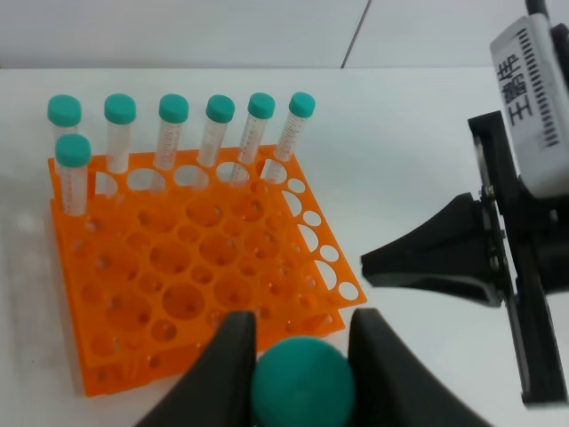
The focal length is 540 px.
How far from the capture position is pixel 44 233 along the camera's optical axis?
0.43 metres

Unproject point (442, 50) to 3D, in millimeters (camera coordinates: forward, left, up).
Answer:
(764, -216, 233)

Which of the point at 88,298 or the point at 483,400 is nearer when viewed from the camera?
the point at 88,298

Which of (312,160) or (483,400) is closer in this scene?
(483,400)

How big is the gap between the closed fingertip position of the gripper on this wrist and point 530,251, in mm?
153

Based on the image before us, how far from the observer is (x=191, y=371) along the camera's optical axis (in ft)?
0.31

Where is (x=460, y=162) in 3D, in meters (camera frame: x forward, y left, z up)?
(0.663, -0.211, 0.066)

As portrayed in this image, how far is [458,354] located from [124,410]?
0.28 meters

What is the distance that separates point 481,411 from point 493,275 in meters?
0.26

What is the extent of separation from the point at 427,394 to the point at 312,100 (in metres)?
0.38

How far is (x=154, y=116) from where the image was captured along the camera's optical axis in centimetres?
54.6

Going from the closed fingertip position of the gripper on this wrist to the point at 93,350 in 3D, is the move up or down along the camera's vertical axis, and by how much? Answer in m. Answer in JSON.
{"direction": "down", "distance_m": 0.051}

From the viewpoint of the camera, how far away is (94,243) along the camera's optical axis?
371mm

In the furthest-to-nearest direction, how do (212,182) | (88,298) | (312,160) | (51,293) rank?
1. (312,160)
2. (212,182)
3. (51,293)
4. (88,298)

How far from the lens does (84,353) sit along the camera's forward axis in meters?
0.32

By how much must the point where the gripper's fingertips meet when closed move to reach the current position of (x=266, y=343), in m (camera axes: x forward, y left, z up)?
(0.298, 0.020, -0.069)

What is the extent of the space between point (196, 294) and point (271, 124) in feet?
0.91

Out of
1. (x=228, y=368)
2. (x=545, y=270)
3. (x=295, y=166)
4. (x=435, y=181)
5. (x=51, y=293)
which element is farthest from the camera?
(x=435, y=181)

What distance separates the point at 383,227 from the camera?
0.55 meters

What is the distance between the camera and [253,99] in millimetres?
422

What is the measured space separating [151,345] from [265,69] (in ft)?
1.35

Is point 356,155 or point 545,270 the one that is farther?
point 356,155

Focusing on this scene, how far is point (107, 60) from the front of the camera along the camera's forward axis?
569 millimetres

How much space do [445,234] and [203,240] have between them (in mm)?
199

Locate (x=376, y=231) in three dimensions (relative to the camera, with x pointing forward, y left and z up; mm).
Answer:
(545, -89, -15)

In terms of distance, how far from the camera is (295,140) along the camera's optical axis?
472 millimetres

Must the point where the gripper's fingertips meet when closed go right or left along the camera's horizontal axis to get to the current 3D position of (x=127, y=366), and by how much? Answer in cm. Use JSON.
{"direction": "left", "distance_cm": 10.8}
